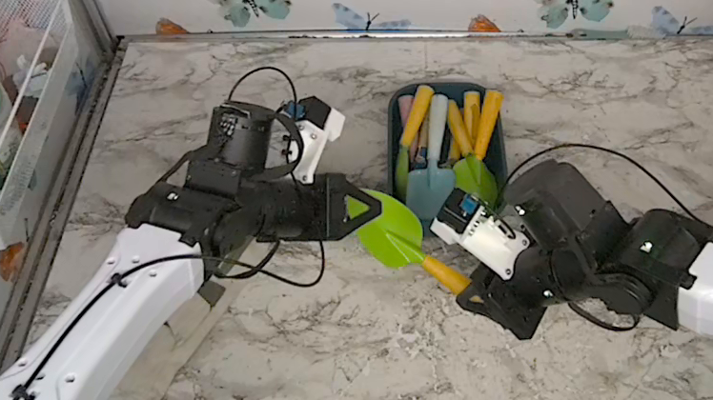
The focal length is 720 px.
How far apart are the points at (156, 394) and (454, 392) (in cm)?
35.5
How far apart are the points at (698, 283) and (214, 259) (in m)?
0.378
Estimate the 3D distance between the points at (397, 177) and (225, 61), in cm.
41.2
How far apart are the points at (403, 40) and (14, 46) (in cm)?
62.6
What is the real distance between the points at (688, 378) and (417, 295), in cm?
34.6
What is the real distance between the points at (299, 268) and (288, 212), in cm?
30.3
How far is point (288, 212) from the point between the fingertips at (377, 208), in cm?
13.4
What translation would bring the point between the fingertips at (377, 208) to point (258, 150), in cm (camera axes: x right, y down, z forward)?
-10.2, -7.2, -13.9
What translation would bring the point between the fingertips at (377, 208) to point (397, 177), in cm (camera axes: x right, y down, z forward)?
1.8, -1.6, 19.0
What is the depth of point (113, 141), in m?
1.100
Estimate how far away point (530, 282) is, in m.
0.667
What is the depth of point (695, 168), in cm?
107.7
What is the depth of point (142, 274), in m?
0.522
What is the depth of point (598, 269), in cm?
58.8
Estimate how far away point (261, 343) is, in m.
0.902
